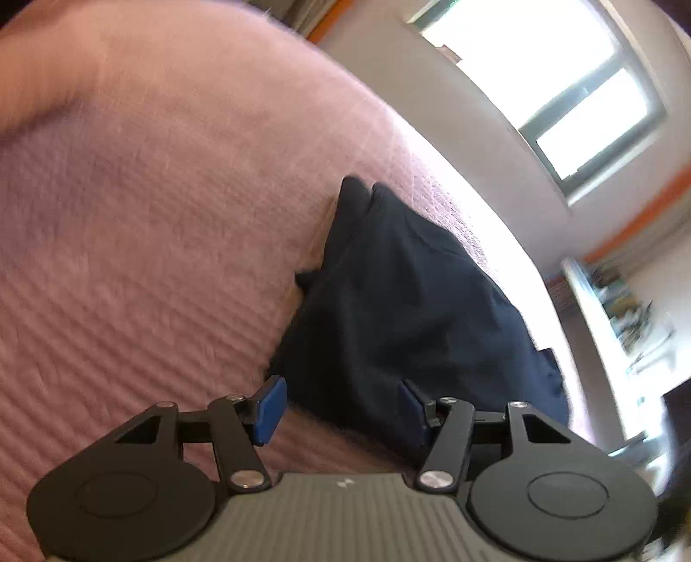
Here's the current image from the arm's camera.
Work out how far point (299, 171) is from the camera's viewpoint.
Options: 0.66m | 0.35m | 0.19m
0.35m
Can you tell if point (614, 312) is closer to the camera than point (396, 81)?
Options: Yes | No
No
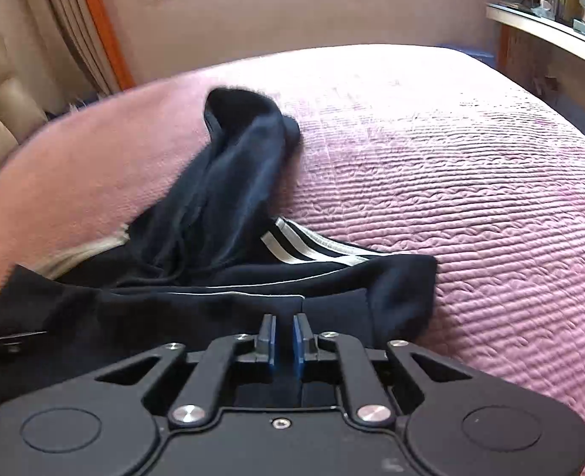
Work out how far point (302, 46) is from the camera's viewpoint.
Options: 1.62m | 0.90m | 2.94m | 5.34m
1.62m
Can you tell if point (92, 30) is closer to the camera than point (66, 142)?
Options: Yes | No
No
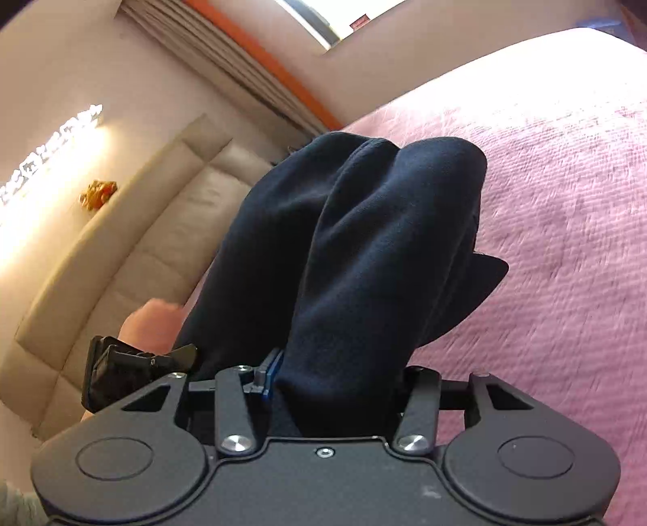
Work out how far point (434, 54) is from the camera's viewpoint.
Options: 1.37m | 6.51m | 0.63m | 2.99m
1.37m
Can you tell if point (206, 236) is closer to the camera than point (455, 108)?
Options: No | Yes
No
